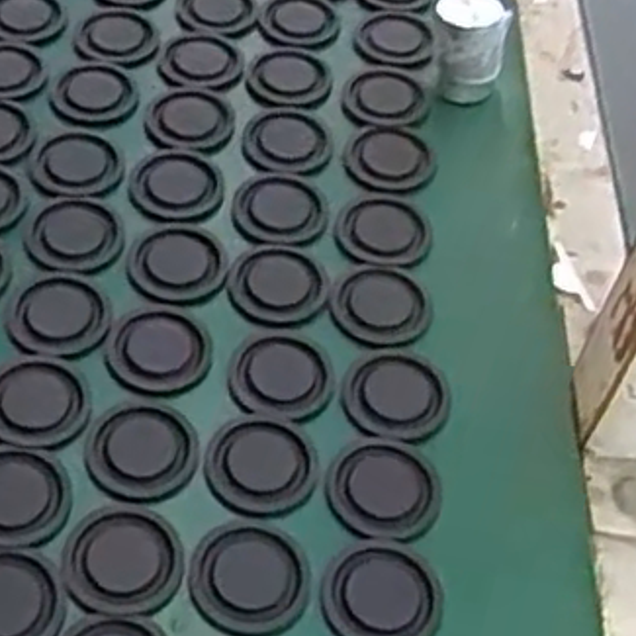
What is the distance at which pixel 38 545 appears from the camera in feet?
1.511

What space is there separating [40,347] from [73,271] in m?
0.045

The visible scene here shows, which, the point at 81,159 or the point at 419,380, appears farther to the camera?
the point at 81,159

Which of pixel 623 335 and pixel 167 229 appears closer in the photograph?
pixel 623 335

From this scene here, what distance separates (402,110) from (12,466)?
283mm

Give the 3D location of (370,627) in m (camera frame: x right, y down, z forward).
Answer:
(0.020, 0.118, 0.459)

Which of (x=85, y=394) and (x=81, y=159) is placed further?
(x=81, y=159)

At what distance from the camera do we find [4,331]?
0.522 metres

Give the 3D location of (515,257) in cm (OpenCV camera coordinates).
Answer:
(9.5, -2.9, 58.3)

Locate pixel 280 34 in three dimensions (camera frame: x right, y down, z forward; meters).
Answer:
(-0.021, -0.160, 0.670)

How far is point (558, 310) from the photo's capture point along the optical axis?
1.868ft

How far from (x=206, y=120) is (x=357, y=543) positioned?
250mm

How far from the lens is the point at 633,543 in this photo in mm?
498

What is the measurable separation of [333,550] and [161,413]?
9.5 centimetres

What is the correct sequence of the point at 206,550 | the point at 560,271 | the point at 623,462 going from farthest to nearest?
the point at 560,271
the point at 623,462
the point at 206,550

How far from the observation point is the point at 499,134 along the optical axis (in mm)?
627

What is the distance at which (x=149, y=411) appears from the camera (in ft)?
1.669

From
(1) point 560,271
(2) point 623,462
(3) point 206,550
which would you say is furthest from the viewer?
(1) point 560,271

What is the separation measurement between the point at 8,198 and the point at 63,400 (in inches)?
4.75

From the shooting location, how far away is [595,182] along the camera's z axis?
624 mm

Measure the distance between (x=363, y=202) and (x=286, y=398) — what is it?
0.126 metres

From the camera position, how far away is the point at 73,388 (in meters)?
0.508

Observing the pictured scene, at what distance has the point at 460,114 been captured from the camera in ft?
2.110
